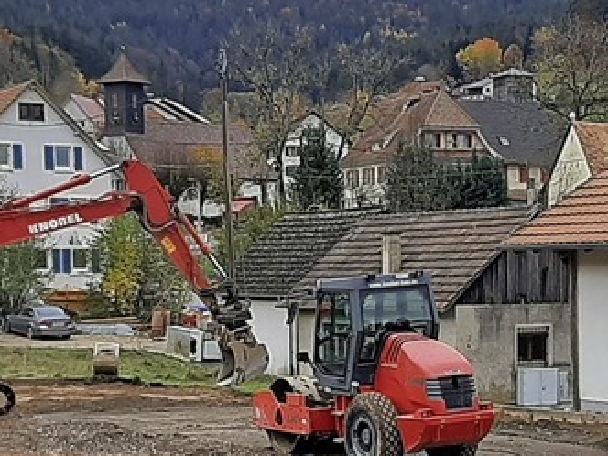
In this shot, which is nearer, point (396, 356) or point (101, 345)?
point (396, 356)

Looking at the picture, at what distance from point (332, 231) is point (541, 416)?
1331 cm

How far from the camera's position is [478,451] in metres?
17.5

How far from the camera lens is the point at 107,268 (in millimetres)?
50691

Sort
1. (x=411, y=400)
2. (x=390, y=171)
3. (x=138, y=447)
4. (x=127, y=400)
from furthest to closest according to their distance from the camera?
(x=390, y=171) > (x=127, y=400) > (x=138, y=447) > (x=411, y=400)

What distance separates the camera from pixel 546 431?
64.0ft

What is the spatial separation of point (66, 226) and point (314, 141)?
3426 cm

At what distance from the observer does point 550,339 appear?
2540 cm

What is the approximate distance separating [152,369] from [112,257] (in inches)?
750

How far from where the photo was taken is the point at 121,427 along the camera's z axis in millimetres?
20253

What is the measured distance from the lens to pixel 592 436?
18.6 metres

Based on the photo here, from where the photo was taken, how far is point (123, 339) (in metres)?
43.4

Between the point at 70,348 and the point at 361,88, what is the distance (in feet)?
115

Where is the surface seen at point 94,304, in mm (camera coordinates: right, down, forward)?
(-8475, 3107, 52254)

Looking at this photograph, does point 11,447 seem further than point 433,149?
No

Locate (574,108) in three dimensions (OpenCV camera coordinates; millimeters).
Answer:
(13212, -5819, 64282)

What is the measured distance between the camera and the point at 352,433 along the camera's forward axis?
52.0 ft

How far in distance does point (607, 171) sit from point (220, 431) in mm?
7966

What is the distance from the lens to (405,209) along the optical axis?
54012mm

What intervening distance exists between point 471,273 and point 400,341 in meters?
10.9

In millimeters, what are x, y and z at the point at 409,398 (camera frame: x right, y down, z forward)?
(1231, 1993, 15214)

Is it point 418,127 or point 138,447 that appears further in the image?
point 418,127

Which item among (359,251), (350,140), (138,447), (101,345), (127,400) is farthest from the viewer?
(350,140)
